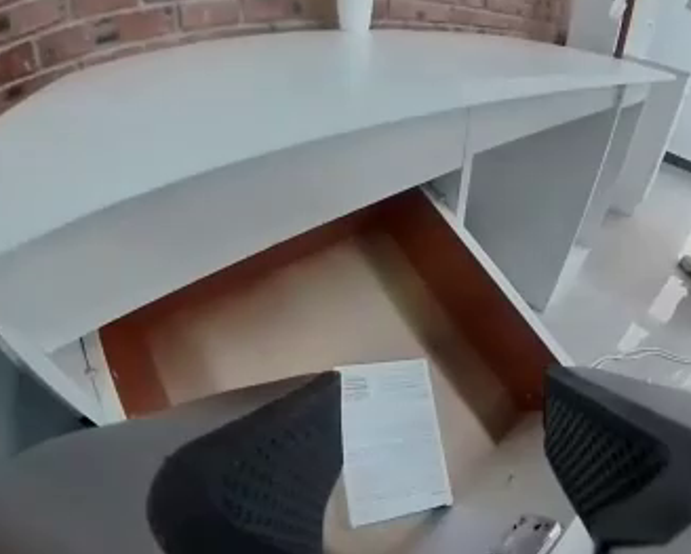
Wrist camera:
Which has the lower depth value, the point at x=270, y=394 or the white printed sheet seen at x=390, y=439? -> The point at x=270, y=394.
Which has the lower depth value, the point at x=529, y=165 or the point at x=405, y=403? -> The point at x=405, y=403.
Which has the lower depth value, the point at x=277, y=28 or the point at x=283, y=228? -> The point at x=283, y=228.
